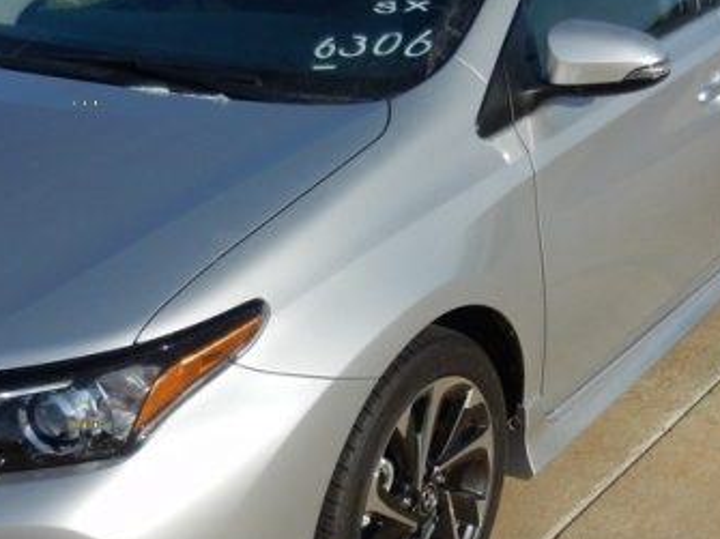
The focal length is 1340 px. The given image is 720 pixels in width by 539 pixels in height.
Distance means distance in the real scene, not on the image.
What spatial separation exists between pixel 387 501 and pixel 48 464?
728mm

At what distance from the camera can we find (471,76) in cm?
290

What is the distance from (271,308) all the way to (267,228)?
0.53 ft

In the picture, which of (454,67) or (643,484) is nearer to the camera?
(454,67)

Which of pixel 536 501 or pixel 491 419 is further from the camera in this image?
pixel 536 501

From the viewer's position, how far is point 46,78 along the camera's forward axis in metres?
3.15

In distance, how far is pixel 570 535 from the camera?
3286 mm

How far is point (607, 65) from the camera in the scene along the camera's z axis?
9.64 feet

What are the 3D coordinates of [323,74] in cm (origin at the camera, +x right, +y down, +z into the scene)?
(-8, -43, 297)

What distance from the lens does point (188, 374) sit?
2.26m

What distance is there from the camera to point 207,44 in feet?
10.5

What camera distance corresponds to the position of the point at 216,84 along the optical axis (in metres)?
3.00

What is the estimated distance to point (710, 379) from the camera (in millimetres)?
4143

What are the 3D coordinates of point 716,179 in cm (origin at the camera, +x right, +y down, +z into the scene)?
(104, -27, 386)

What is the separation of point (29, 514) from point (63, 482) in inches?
2.8

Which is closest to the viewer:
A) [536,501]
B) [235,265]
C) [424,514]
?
[235,265]

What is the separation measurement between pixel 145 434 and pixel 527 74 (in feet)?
4.26

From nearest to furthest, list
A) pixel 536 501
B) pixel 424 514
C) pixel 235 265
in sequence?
pixel 235 265, pixel 424 514, pixel 536 501

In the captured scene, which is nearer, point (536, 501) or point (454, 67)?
point (454, 67)

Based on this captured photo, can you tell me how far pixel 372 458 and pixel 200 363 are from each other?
428 mm

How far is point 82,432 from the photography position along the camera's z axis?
2.21 meters

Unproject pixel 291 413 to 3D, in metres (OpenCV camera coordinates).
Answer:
(-0.12, 0.25, 2.34)

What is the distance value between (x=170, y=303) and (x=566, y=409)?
129 cm
